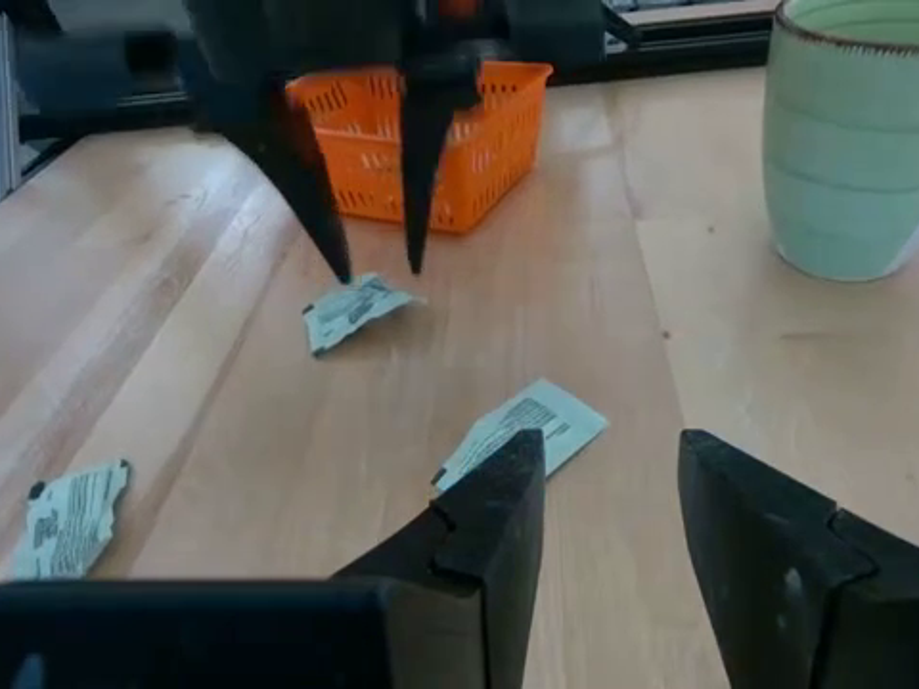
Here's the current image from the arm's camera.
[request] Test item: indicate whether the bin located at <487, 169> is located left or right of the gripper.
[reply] Left
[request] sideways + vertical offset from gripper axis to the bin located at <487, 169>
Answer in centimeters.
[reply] Left by 4.3 cm, up by 2.9 cm
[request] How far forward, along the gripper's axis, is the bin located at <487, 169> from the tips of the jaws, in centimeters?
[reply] 23.9 cm
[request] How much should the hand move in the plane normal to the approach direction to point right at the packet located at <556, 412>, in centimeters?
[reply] Left by 0.8 cm, down by 4.7 cm
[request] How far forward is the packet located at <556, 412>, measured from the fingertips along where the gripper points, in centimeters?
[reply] 11.1 cm
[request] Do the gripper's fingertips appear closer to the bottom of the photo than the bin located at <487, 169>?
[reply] Yes
